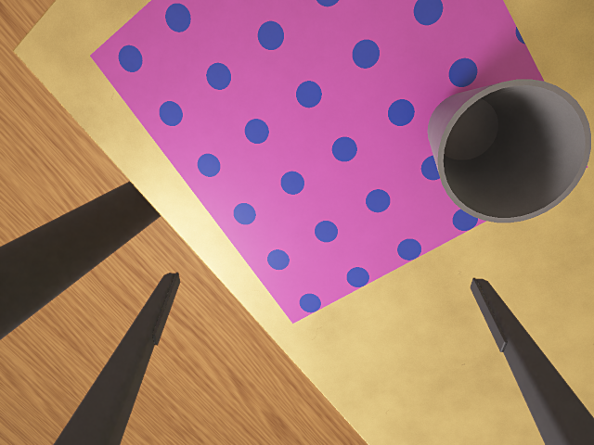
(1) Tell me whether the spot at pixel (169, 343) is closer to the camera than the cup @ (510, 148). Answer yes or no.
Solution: No
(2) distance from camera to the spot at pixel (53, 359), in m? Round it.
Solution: 1.37 m
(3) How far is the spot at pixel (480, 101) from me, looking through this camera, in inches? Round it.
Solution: 12 in
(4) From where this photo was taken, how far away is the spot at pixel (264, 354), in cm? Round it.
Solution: 126 cm
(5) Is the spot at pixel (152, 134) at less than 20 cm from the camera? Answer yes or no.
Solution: No
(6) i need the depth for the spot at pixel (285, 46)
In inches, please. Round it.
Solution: 13 in
